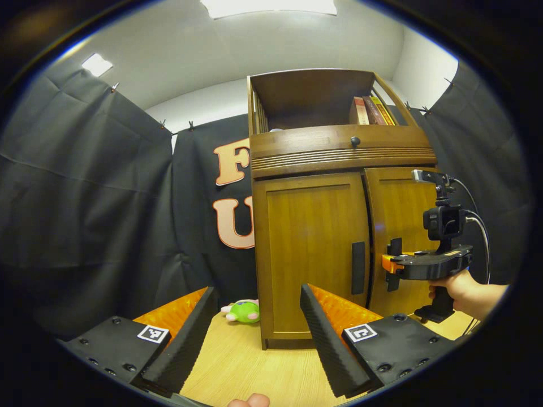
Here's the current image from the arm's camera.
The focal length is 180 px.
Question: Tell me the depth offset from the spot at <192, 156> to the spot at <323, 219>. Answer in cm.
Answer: approx. -72.8 centimeters

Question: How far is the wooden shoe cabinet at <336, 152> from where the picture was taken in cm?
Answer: approx. 44.4 centimeters

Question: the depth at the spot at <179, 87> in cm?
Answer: approx. 191.1 centimeters

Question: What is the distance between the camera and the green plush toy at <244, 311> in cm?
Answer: approx. 57.4 centimeters

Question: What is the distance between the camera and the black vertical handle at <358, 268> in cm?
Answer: approx. 34.5 centimeters

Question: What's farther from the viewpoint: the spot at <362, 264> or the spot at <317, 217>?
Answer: the spot at <317, 217>

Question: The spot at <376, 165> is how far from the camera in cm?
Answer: approx. 41.8 centimeters

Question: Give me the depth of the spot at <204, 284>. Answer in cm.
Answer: approx. 95.5 centimeters

